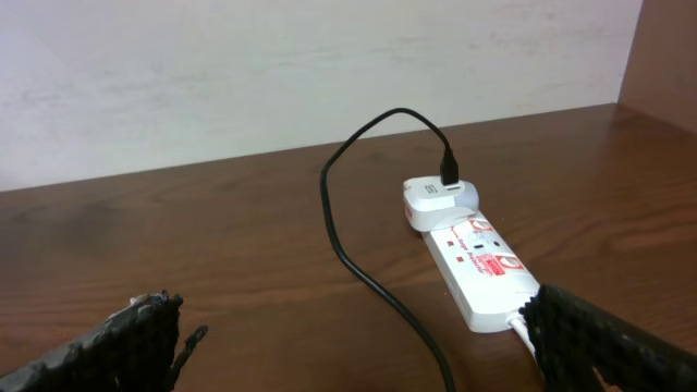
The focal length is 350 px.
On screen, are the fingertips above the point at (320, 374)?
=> Yes
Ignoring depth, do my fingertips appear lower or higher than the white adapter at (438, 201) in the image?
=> Lower
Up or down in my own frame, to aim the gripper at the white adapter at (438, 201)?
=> Down
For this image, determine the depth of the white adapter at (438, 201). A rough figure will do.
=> Roughly 13 inches
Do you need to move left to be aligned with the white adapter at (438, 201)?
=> No
